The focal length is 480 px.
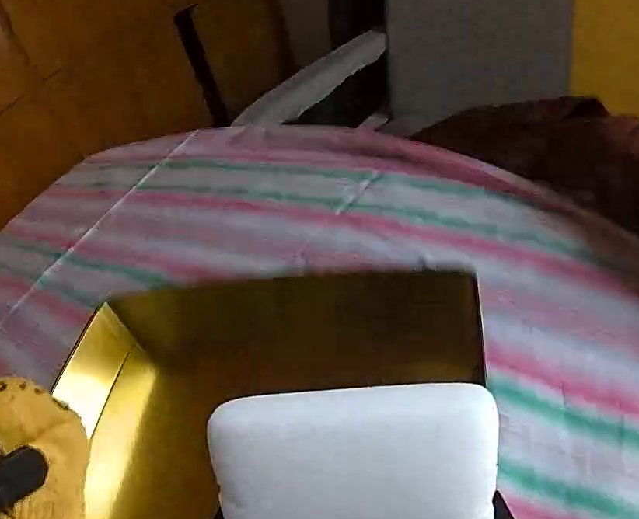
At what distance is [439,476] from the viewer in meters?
0.081

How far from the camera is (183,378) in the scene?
0.326 metres

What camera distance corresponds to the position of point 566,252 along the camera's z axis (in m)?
0.321

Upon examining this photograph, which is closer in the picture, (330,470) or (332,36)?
(330,470)

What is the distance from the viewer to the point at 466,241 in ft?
1.162

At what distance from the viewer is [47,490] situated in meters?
0.163

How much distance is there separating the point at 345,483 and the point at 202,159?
57.4cm

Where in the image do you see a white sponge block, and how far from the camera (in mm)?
(365, 491), 81 mm

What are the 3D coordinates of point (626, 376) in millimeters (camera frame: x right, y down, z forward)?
(182, 61, 235)

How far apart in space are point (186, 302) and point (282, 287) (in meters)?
0.074

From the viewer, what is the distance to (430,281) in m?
0.275

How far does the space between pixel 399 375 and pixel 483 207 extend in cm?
17.7

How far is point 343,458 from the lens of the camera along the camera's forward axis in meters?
0.082

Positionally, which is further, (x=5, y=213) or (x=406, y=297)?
(x=5, y=213)

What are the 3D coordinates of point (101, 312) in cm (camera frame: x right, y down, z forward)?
(-16.5, 3.3, 33.5)

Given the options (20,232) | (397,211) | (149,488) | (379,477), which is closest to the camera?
(379,477)

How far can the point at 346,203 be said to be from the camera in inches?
17.03

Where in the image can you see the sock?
[47,444]

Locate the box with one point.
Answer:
[295,328]

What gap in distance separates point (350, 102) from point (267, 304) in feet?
2.561
